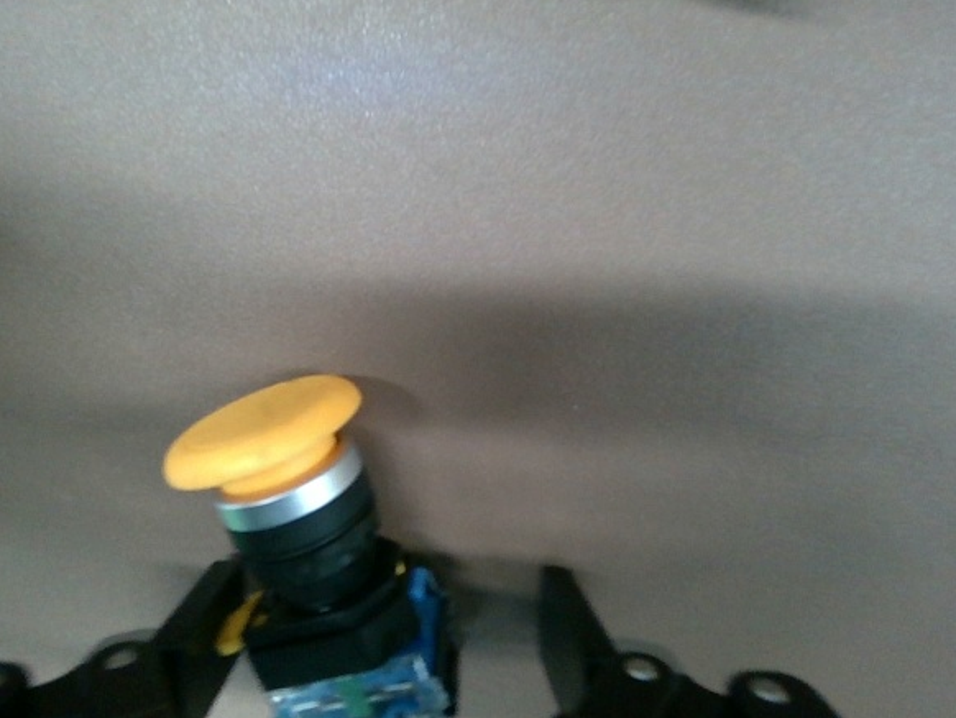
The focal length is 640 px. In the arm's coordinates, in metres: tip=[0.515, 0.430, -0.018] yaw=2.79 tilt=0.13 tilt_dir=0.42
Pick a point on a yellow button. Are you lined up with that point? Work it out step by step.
Yellow button: pixel (257, 446)
Spot straight below the gripper: (395, 588)
Error right in the picture ≈ -0.017 m
Error up in the picture ≈ 0.053 m
Picture right, in the arm's axes = (cos(yaw), sin(yaw)) = (cos(2.79), sin(2.79)) = (-0.939, 0.344)
Picture up, in the arm's axes = (-sin(yaw), cos(yaw)) = (-0.344, -0.939)
Move = error right × picture right + error up × picture up = -0.017 × (-0.939, 0.344) + 0.053 × (-0.344, -0.939) = (-0.002, -0.056) m
Goal = tip + move = (0.515, 0.430) + (-0.002, -0.056) = (0.513, 0.374) m
Distance to move = √((-0.002)² + (-0.056)²) = 0.056 m
Lined up (within 0.02 m)? 0.056 ≥ 0.02, so no
